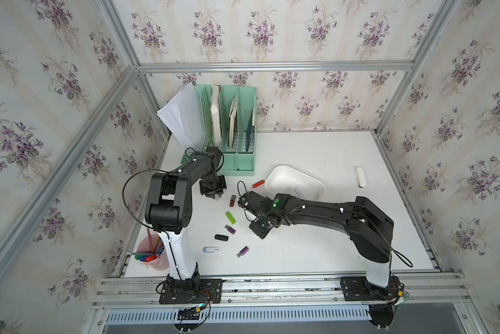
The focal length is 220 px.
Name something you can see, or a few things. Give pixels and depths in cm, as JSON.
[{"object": "green desk file organizer", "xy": [228, 124], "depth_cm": 102.8}, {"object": "white eraser block", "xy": [361, 176], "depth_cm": 101.0}, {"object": "black usb flash drive", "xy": [225, 238], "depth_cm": 86.2}, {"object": "white book in organizer", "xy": [215, 126], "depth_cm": 100.9}, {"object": "silver white swivel usb drive", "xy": [211, 250], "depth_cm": 82.6}, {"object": "white paper stack", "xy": [189, 126], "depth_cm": 99.2}]
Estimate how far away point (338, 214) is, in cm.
50.7
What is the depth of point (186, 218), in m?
0.536
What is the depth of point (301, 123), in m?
1.248
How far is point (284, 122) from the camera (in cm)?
124.3
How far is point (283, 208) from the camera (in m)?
0.601
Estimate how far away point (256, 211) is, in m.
0.661
